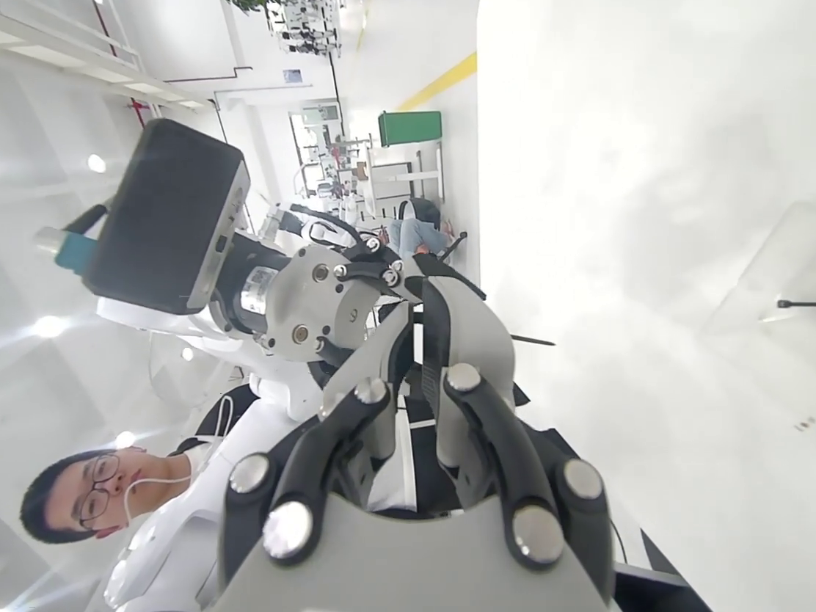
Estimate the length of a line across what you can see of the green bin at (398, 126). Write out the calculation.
Physical size ≈ 48.4 cm
Opposite edges: (379, 129), (441, 127)
Size in the image = √((441 - 379)² + (129 - 127)²) = 62 px
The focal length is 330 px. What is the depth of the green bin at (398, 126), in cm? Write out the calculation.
Distance from the camera = focal length × physical size / size in the image = 330 × 48.4 / 62 = 257.6 cm
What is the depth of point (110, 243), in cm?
10.8
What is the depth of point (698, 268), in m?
0.24
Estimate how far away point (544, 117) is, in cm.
37.1
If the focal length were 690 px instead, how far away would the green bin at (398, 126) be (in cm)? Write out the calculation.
Distance from the camera = focal length × physical size / size in the image = 690 × 48.4 / 62 = 538.6 cm
